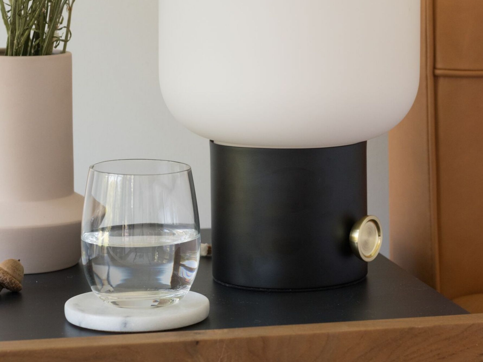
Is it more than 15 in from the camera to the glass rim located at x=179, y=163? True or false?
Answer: true
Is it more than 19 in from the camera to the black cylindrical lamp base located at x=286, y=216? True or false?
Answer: true
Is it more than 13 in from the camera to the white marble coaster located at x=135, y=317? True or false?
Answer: true
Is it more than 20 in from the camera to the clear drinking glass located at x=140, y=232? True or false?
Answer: true
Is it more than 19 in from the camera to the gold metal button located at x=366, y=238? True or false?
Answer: true
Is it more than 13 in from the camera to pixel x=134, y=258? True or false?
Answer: true
